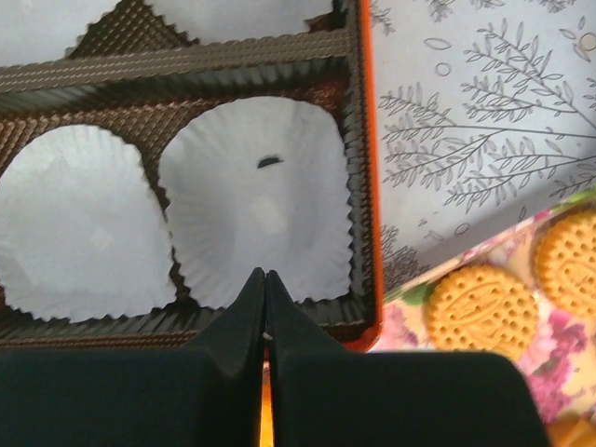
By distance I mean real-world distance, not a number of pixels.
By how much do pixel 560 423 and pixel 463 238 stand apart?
0.169 meters

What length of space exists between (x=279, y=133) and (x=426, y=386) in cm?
15.5

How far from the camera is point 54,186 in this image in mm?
180

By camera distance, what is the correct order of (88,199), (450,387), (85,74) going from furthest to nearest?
(88,199) → (85,74) → (450,387)

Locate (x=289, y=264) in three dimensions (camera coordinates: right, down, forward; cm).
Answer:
(-0.4, 1.9, 18.4)

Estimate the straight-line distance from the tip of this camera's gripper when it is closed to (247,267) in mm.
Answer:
38

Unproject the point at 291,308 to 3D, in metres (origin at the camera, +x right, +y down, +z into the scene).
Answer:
(-0.002, 0.023, 0.106)

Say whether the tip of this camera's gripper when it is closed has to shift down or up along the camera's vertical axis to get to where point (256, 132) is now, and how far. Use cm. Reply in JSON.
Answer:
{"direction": "up", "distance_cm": 6.1}

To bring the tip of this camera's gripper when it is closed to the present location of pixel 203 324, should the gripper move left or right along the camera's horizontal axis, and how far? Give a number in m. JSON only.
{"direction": "left", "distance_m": 0.030}

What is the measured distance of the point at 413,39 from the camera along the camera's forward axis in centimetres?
18.1

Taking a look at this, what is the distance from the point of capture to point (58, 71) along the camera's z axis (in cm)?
15.4

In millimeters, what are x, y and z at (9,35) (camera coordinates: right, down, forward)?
(-129, -84, 171)

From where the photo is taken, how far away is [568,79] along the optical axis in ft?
0.598

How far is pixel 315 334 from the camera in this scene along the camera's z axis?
3.51 inches

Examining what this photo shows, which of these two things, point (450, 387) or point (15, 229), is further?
point (15, 229)

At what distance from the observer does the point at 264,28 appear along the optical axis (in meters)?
0.173

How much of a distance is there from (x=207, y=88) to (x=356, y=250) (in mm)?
94

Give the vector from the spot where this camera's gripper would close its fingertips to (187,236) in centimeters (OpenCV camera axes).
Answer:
(-3.9, -1.5, 3.3)

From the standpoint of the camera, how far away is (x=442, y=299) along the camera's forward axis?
0.180 m

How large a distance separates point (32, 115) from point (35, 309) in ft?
0.304

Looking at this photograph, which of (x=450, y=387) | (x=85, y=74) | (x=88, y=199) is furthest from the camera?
(x=88, y=199)

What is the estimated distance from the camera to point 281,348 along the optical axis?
3.12 inches

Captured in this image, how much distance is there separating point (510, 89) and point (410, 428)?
7.48 inches

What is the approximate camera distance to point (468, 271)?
0.184 m

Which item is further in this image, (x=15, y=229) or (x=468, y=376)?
(x=15, y=229)

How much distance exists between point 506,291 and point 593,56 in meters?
0.109
